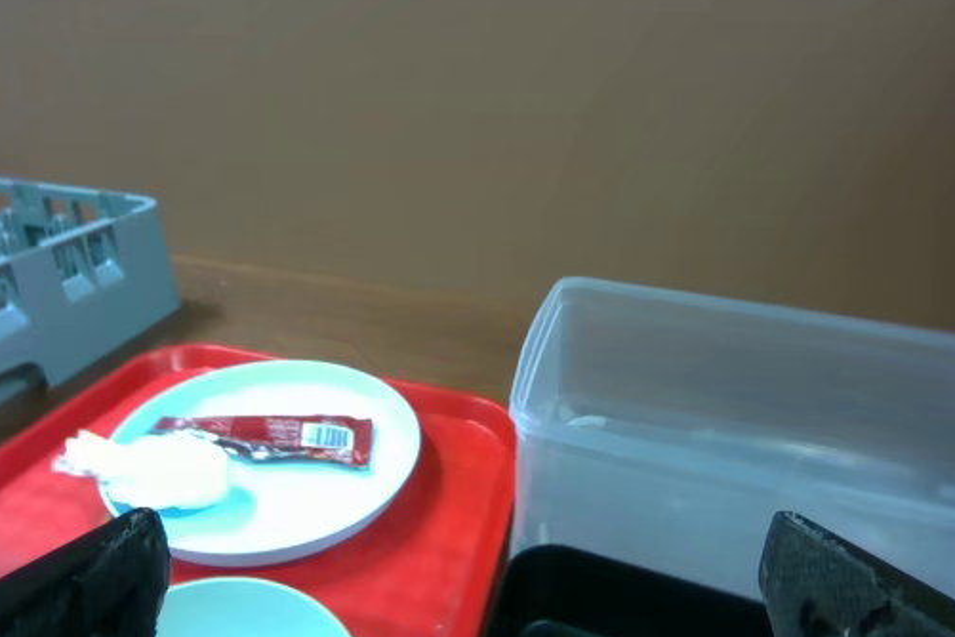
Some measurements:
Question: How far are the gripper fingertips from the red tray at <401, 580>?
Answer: I estimate 9.5 inches.

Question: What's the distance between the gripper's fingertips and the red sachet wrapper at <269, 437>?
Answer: 12.4 inches in a straight line.

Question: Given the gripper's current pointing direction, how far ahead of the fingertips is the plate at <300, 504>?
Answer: Close to 7.9 inches.

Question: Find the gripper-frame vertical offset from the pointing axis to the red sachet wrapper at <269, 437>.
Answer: The gripper should go 6.2 inches down.

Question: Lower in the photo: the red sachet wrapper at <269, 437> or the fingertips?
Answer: The fingertips are lower in the photo.

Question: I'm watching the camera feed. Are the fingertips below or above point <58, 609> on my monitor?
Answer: In the image, the fingertips are above point <58, 609>.

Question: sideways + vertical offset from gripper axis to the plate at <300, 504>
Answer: It's 3.7 inches to the left and 6.8 inches down in the gripper's frame.

